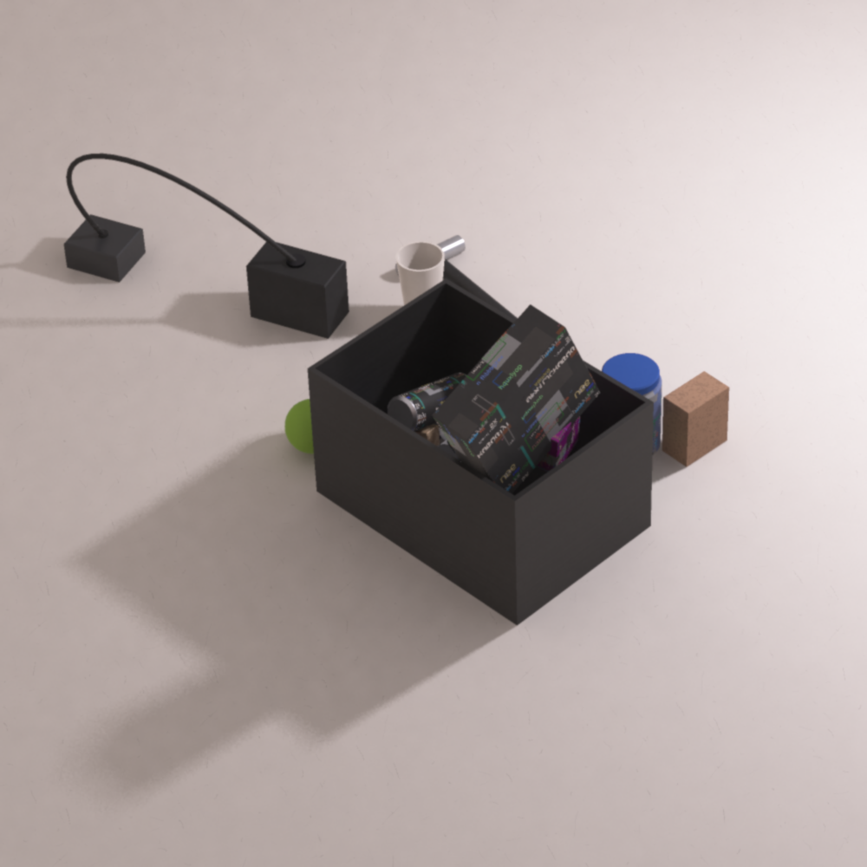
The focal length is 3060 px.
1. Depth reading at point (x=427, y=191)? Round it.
In camera coordinates, point (x=427, y=191) has a depth of 15 feet.
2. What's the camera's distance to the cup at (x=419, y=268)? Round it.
Relative to the camera, the cup at (x=419, y=268) sits at a depth of 15 feet.
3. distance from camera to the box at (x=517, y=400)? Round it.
The range from the camera to the box at (x=517, y=400) is 13 feet.
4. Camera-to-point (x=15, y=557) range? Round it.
The camera is separated from point (x=15, y=557) by 13 feet.
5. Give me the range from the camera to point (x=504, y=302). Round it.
The camera sees point (x=504, y=302) at a depth of 15 feet.
